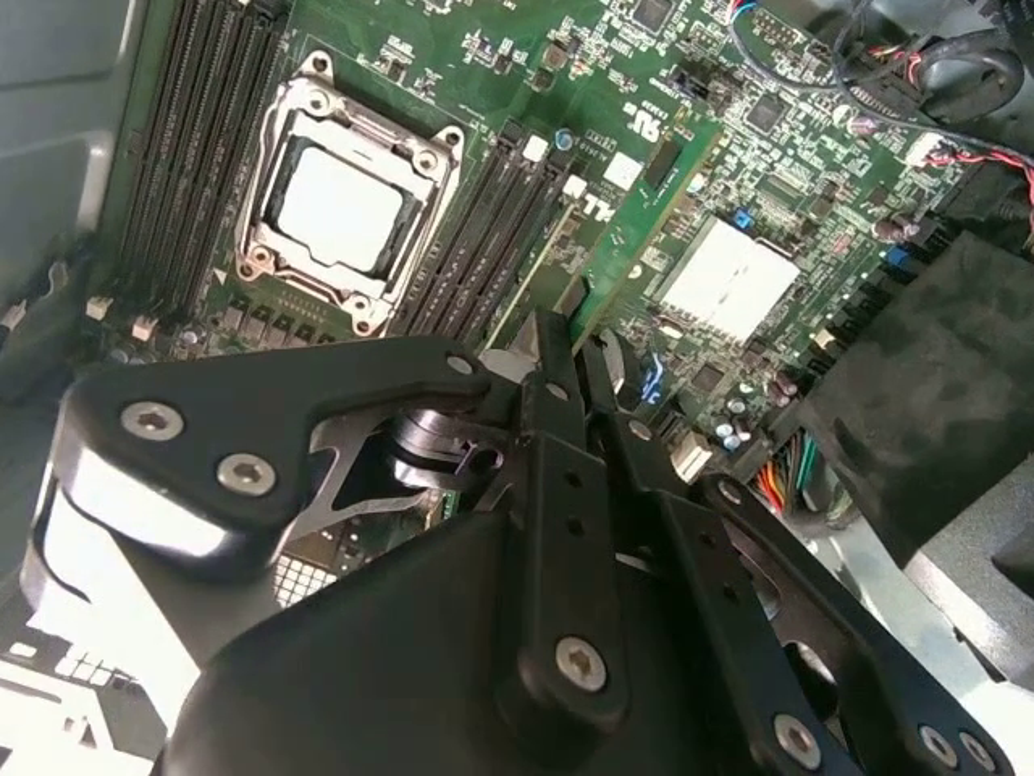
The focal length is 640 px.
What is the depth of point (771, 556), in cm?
11.1
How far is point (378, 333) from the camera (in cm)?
29.4
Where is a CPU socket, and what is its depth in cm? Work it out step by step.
Position in the image: (349, 193)
Opposite edges: (295, 287), (378, 115)
Span in pixels = sqrt((378 - 295)**2 + (287 - 115)**2) = 191 px
Real span ~ 8.2 cm
Depth = focal length * real span / span in pixels = 640 * 8.2 / 191 = 27.5 cm
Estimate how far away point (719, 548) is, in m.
0.10
